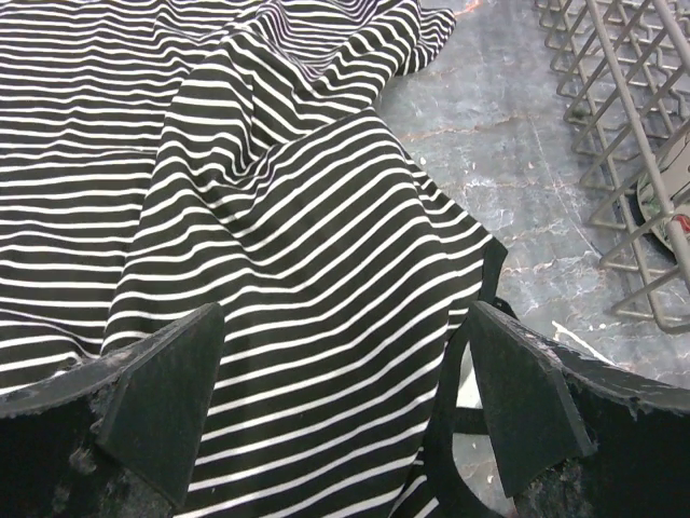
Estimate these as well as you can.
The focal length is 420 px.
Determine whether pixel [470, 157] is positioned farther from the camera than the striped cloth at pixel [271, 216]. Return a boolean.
true
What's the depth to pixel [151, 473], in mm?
approximately 94mm
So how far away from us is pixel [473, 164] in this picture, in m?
approximately 0.268m
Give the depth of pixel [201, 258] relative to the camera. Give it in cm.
approximately 19.3cm
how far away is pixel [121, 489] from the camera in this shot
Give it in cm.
approximately 8.2cm
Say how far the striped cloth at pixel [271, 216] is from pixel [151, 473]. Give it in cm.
approximately 12.5cm
